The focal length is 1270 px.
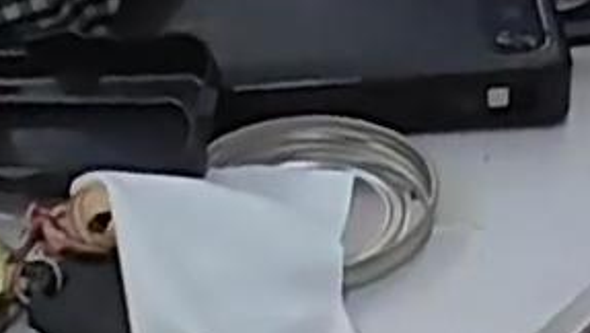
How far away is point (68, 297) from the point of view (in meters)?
0.338

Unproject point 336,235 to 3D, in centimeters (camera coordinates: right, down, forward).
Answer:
(1.2, 2.0, 36.4)

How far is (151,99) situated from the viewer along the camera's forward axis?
1.342 feet

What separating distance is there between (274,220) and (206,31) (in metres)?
0.094

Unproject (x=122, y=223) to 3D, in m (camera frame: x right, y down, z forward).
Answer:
(-0.046, 0.015, 0.341)

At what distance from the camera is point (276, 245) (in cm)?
35.6

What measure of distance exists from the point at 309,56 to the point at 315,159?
0.034 meters

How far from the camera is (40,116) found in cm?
42.9

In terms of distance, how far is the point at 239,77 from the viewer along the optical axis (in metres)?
0.419

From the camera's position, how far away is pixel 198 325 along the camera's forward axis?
319 mm

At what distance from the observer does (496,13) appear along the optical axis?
1.422 feet

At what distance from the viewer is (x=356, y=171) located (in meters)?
0.403

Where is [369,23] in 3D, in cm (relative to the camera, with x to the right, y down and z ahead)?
(2.5, -4.8, 43.1)

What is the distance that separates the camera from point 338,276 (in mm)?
350
